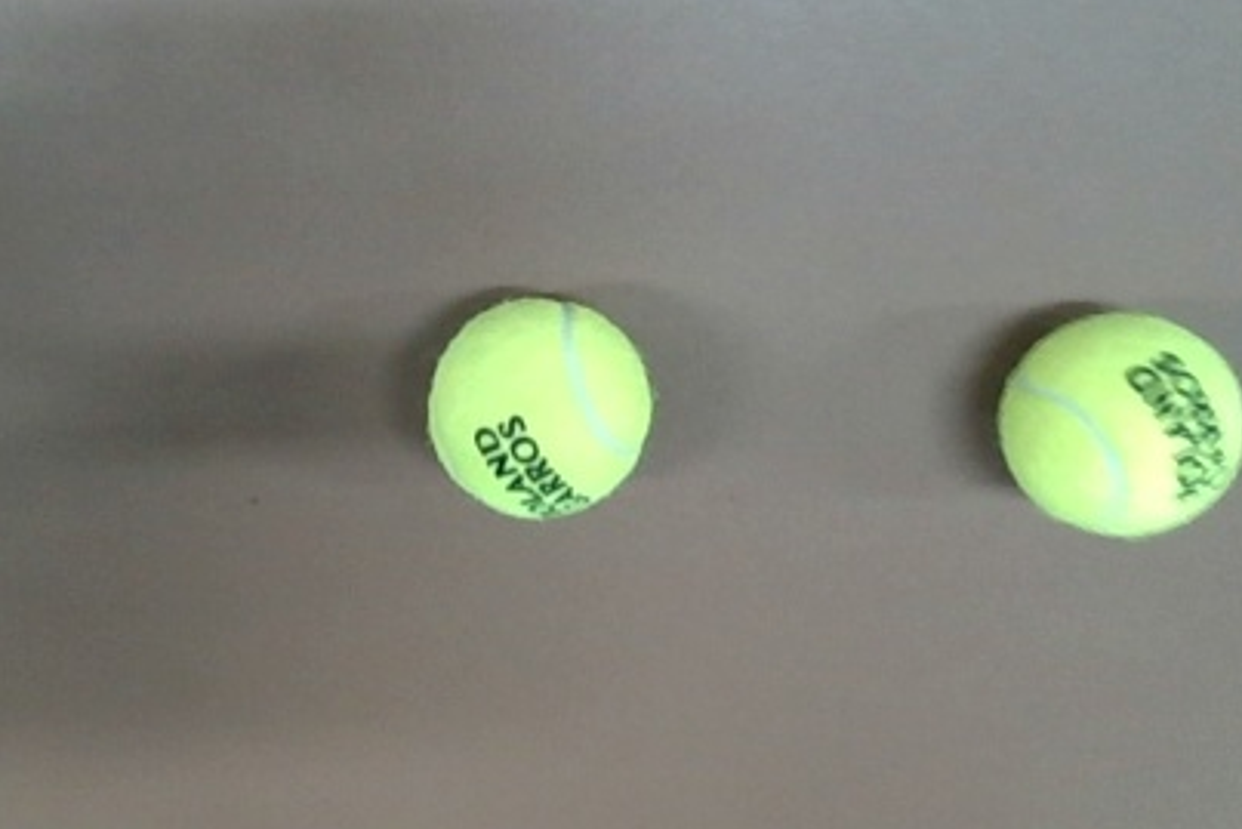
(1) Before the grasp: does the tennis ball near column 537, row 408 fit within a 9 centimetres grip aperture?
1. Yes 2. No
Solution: 1
